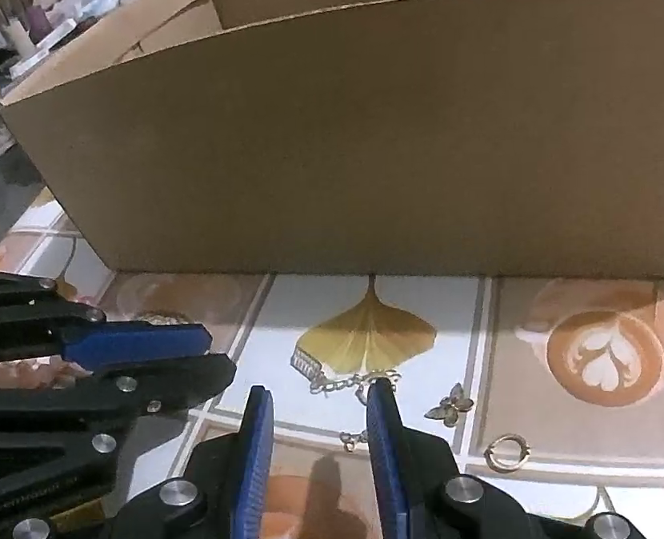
Looking through the camera, the surface at (x=551, y=269) is about 17 centimeters away.
The range from the camera to the surface at (x=254, y=60) is 13 centimeters.
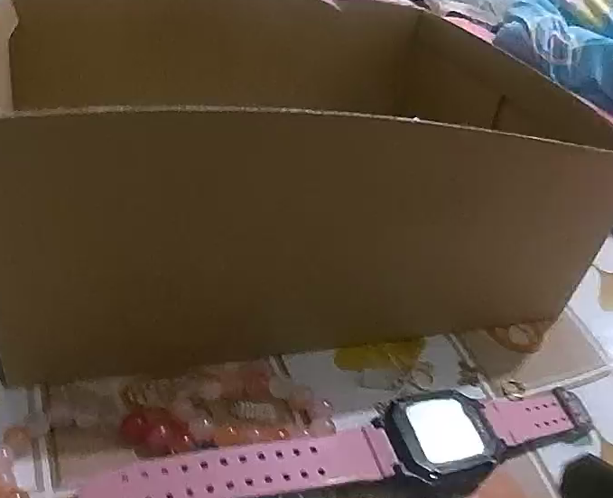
Looking through the camera, the surface at (x=215, y=328) is about 21 centimeters away.
The range from the camera to the surface at (x=278, y=153) is 17 centimeters.
